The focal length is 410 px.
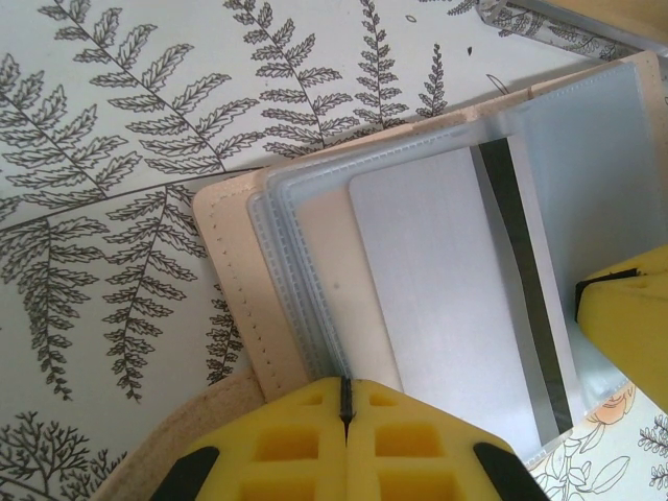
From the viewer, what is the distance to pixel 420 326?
0.100 meters

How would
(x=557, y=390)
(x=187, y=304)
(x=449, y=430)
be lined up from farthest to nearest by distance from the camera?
(x=557, y=390) > (x=187, y=304) > (x=449, y=430)

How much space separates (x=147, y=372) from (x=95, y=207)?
36 millimetres

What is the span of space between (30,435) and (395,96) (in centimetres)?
11.2

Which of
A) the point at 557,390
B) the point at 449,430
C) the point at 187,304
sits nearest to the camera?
the point at 449,430

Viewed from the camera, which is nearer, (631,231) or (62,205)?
(62,205)

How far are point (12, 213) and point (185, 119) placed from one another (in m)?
0.038

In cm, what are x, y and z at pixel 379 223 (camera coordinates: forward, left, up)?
(9.6, -1.0, 0.6)

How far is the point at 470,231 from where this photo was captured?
10.5 cm

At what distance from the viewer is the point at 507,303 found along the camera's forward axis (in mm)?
109

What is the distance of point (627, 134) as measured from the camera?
0.131 m

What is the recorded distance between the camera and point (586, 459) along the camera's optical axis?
135 millimetres

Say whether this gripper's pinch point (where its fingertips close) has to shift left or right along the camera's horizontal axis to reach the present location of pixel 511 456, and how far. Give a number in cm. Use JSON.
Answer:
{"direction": "right", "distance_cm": 2.4}

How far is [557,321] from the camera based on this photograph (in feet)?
0.384

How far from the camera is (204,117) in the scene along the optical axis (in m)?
0.090

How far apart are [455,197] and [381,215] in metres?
0.022

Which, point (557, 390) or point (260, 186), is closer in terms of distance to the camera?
point (260, 186)

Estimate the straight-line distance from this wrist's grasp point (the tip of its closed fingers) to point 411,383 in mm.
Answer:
17

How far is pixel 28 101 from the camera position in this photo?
78mm

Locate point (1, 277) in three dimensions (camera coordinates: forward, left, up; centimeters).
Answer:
(7.6, 6.4, -0.5)

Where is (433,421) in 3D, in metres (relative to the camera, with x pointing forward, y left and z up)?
(0.071, -0.017, -0.030)

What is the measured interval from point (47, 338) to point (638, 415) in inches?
7.22

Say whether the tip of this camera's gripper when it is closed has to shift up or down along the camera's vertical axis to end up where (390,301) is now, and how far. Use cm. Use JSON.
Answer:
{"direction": "up", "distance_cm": 2.2}

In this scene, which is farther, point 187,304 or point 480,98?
point 480,98

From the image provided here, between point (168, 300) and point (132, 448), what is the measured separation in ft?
0.103

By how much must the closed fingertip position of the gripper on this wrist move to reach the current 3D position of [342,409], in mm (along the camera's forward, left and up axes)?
(-18, 1, 5)

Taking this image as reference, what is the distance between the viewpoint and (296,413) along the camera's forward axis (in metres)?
0.075
